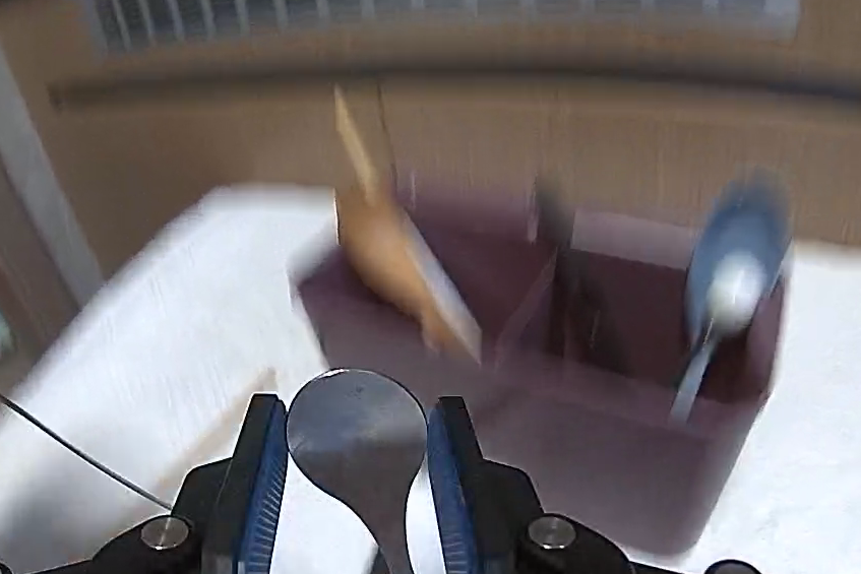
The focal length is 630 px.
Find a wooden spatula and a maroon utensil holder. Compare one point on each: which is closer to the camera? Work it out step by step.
Wooden spatula: at (392, 254), depth ≈ 27.5 cm
Maroon utensil holder: at (606, 437), depth ≈ 19.4 cm
Depths: 19.4 < 27.5
Closer to the camera: maroon utensil holder
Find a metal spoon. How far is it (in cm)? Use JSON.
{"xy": [362, 437], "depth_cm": 12.0}
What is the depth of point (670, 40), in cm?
32.4
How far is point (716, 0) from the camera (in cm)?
29.5
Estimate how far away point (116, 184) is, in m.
0.69
